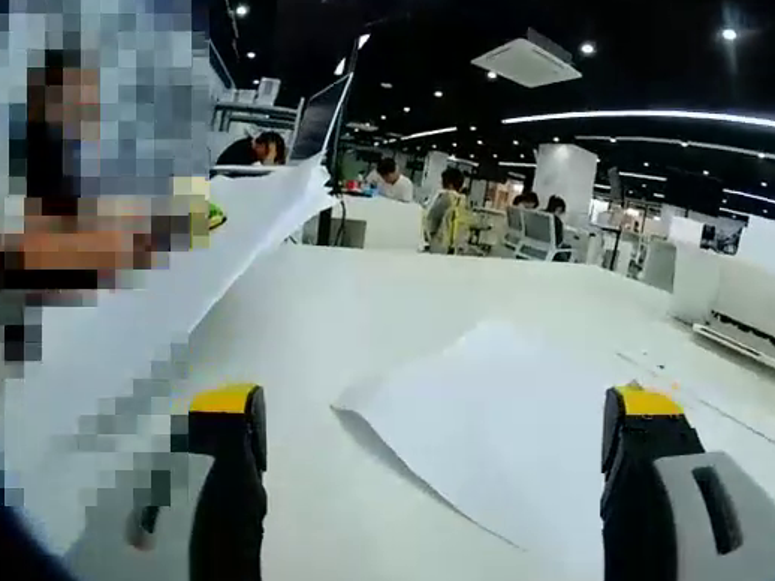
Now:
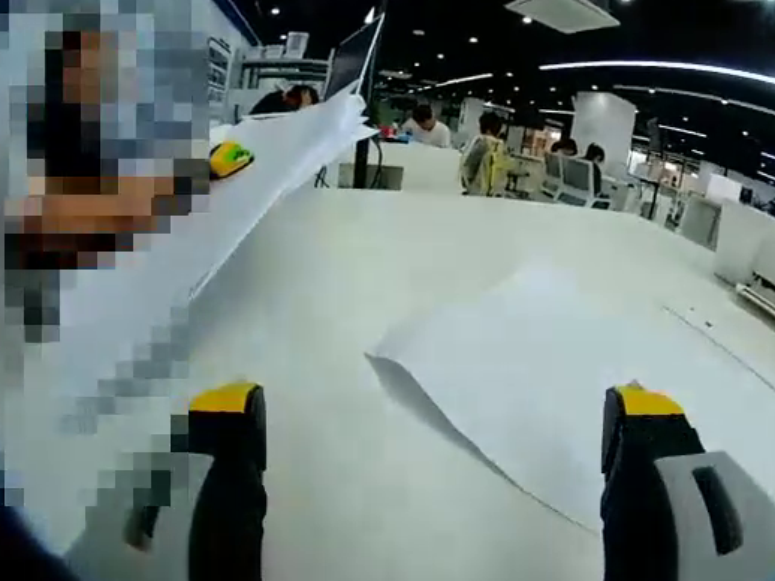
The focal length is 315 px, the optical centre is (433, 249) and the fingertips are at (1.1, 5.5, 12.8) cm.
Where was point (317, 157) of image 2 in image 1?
[289, 222]
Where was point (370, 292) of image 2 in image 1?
[334, 349]
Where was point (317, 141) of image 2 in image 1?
[288, 206]
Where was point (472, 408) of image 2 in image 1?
[432, 456]
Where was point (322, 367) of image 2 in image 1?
[291, 416]
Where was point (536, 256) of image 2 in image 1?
[496, 312]
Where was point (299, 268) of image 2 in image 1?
[270, 324]
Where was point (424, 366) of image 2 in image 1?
[388, 419]
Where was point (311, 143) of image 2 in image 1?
[282, 207]
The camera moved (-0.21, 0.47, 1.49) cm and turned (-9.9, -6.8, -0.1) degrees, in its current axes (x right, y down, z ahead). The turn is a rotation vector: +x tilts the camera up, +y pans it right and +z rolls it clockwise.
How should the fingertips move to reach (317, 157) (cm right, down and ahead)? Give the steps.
Match in image 1: (289, 222)
Lens distortion: too large to triangulate
Depth by eye ≈ 17.1 cm
Right of the camera ≈ -6.8 cm
Down from the camera ≈ -5.4 cm
Offset = (right, down, depth) - fingertips = (-6.8, -5.4, 17.1) - (1.1, 5.5, 12.8) = (-7.9, -10.9, 4.3) cm
If I closed now, would that point be between the fingertips? no
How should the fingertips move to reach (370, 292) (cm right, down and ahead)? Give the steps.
Match in image 1: (334, 349)
Lens distortion: small
Corrected for the turn = (334, 349) rotated by (9.9, 6.8, 0.1) degrees = (377, 290)
Parallax in x = 377 - 370 = 7 px, too small to triangulate
Depth by eye ≈ 23.0 cm
Right of the camera = (x - centre x) * depth / focal length = (370 - 433) * 23.0 / 315 = -4.6 cm
Down from the camera = (y - centre y) * depth / focal length = (292 - 249) * 23.0 / 315 = 3.1 cm
Offset = (right, down, depth) - fingertips = (-4.6, 3.1, 23.0) - (1.1, 5.5, 12.8) = (-5.7, -2.4, 10.2) cm
If I closed now, would that point be between the fingertips? no
